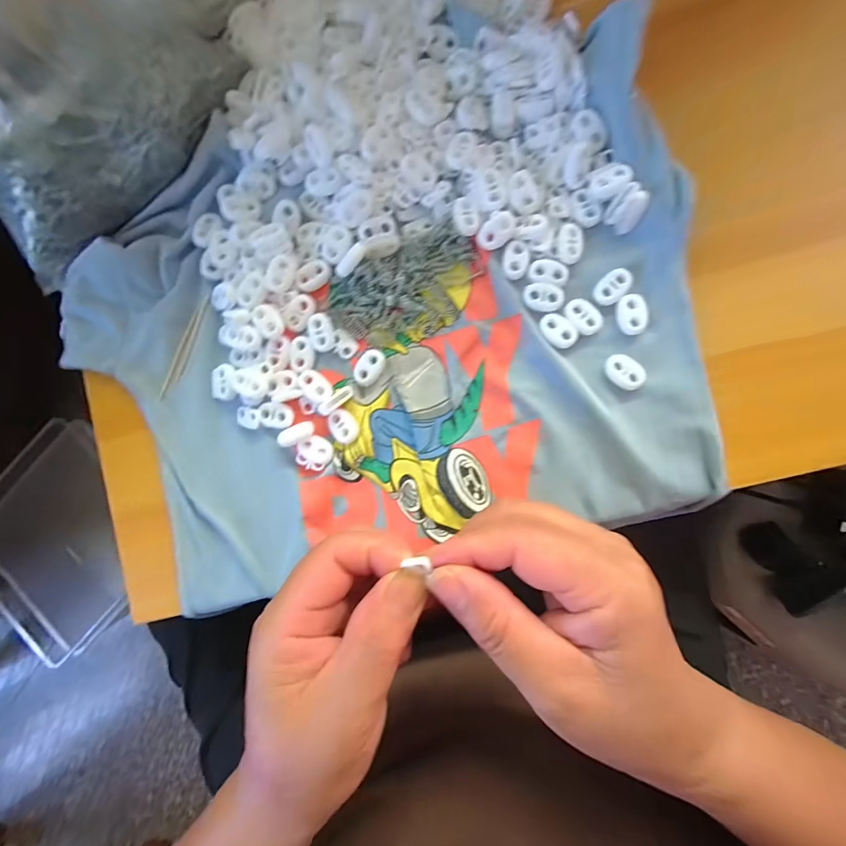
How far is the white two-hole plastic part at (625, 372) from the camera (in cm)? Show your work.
Endpoints: (604, 372), (646, 372)
Actual span ≈ 2.3 cm
Apparent span = 646 - 604 = 42 px
Focal length ≈ 400 px
Depth = focal length * actual span / apparent span = 400 * 2.3 / 42 = 21.9 cm
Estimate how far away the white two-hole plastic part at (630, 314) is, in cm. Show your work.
Endpoints: (632, 293), (632, 336)
Actual span ≈ 2.4 cm
Apparent span = 336 - 293 = 43 px
Depth = focal length * actual span / apparent span = 400 * 2.4 / 43 = 22.3 cm
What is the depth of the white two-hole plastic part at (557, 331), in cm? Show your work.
Endpoints: (543, 316), (572, 346)
Actual span ≈ 2.4 cm
Apparent span = sqrt((572 - 543)^2 + (346 - 316)^2) = 42 px
Depth = focal length * actual span / apparent span = 400 * 2.4 / 42 = 22.9 cm
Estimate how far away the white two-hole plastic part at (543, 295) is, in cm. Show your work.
Endpoints: (523, 297), (564, 297)
Actual span ≈ 2.4 cm
Apparent span = 564 - 523 = 41 px
Depth = focal length * actual span / apparent span = 400 * 2.4 / 41 = 23.4 cm
